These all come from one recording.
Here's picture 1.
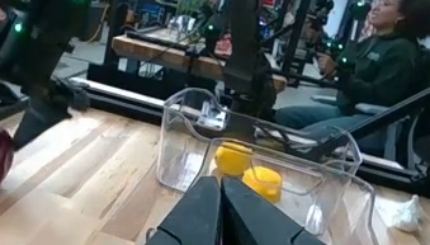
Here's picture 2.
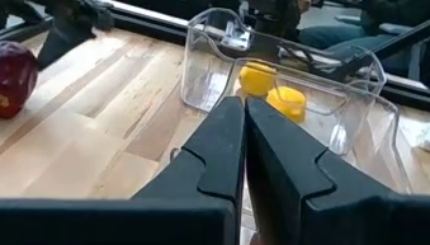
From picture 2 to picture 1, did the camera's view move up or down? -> Up.
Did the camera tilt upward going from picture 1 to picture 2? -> No.
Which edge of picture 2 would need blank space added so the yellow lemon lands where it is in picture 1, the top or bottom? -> Top.
